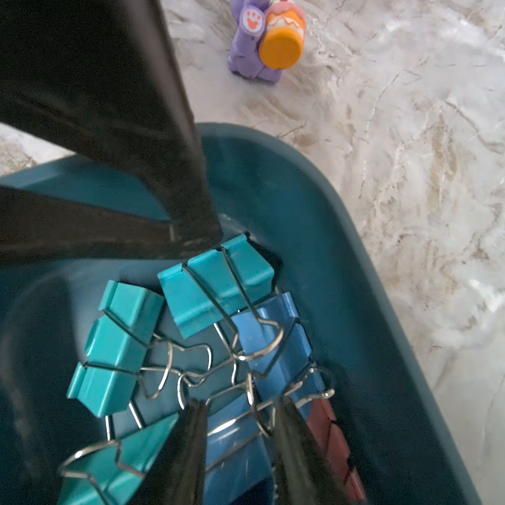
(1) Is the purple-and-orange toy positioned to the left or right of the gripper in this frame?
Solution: Right
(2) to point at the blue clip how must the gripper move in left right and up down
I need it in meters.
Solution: Left 0.002 m and down 0.046 m
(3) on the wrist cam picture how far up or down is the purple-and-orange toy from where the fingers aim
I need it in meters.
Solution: Up 0.115 m
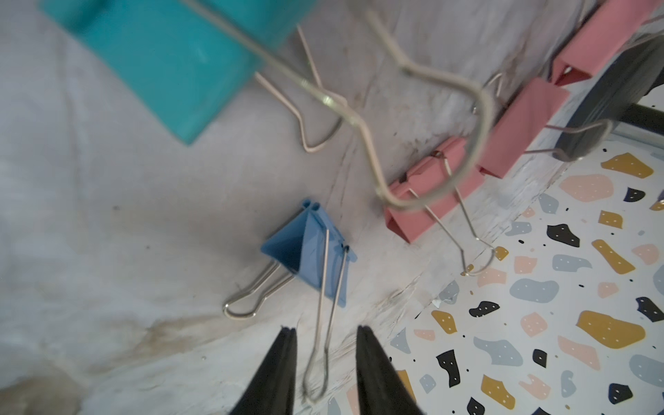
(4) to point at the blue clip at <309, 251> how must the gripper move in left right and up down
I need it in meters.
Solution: Left 0.007 m and up 0.035 m
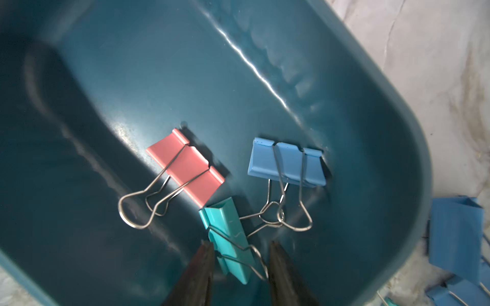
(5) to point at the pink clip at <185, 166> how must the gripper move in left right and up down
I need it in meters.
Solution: Left 0.039 m and up 0.027 m
